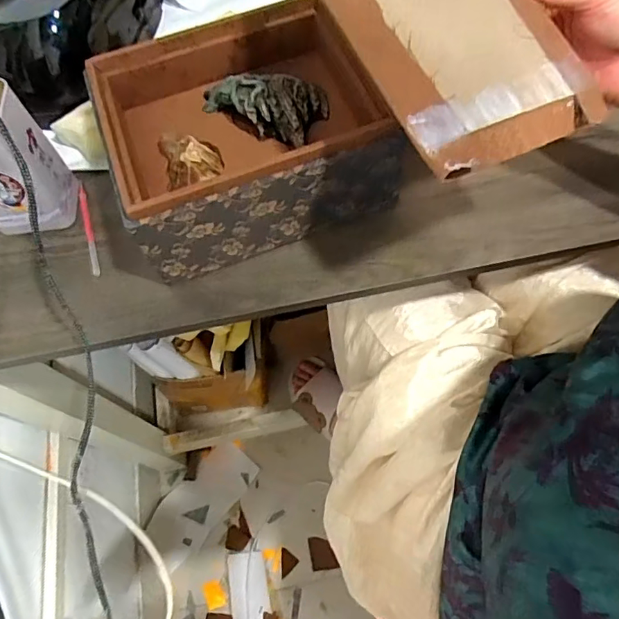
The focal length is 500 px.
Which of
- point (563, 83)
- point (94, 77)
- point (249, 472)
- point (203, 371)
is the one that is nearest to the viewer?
point (563, 83)

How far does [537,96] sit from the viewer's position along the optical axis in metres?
0.296

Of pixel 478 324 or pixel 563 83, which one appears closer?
pixel 563 83

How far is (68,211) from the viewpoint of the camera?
0.456m

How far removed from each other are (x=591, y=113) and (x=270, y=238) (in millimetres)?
246

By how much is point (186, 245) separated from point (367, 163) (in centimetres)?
15.3

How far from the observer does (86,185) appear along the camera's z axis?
19.07 inches

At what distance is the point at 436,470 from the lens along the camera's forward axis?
1.507ft

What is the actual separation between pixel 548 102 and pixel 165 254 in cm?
28.3

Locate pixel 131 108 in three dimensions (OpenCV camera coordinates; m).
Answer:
(-0.154, -0.174, 0.439)

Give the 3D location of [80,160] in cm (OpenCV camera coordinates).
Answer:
(-22.3, -14.5, 49.6)

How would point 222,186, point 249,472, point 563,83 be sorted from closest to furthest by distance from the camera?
point 563,83 → point 222,186 → point 249,472

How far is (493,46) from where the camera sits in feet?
0.993

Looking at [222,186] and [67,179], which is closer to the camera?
[222,186]

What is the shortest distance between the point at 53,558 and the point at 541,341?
0.651 meters

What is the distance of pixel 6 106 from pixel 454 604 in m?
0.533

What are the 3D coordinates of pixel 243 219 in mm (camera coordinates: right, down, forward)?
(-51, -69, 388)

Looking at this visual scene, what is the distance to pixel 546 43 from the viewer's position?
318mm

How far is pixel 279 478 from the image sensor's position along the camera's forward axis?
104.9 centimetres

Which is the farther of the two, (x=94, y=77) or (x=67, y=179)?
(x=67, y=179)

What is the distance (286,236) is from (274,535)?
766 mm

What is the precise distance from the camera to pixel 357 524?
50.6 cm

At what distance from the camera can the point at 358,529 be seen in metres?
0.506
